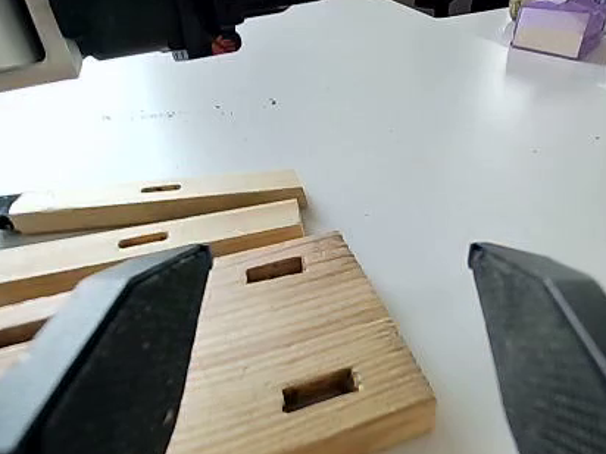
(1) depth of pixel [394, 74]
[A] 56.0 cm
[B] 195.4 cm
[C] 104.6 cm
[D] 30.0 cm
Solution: A
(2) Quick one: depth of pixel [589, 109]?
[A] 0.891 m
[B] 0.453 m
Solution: B
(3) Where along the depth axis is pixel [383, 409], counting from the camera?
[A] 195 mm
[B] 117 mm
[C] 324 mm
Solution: A
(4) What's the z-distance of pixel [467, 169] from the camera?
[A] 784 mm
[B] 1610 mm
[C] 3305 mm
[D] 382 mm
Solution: D
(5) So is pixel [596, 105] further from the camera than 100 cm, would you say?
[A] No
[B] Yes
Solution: A
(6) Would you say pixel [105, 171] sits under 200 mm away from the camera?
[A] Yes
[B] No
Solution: B
